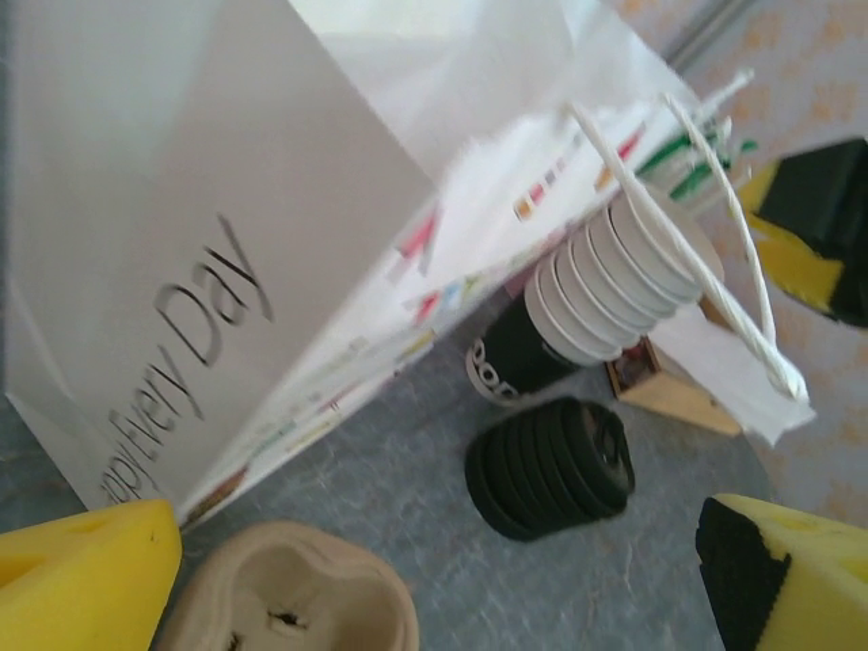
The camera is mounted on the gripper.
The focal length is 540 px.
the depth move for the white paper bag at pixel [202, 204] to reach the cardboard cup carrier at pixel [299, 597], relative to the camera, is farther
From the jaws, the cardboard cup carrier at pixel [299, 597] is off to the left as seen in the photo.
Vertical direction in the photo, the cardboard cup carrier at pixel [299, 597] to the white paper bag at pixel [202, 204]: up.
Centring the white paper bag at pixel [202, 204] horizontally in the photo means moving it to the right.
